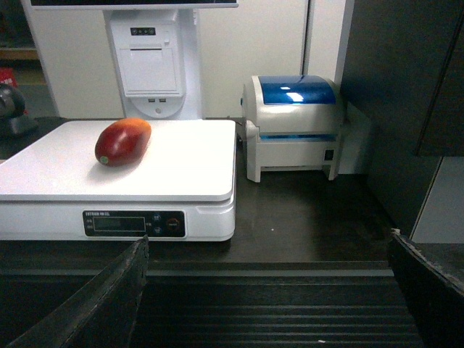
Identify whether the mango is left or right of the gripper in the image.
left
Tell me whether the jaws would still fall short of the mango once pushed 0.6 meters along their axis.
Nope.
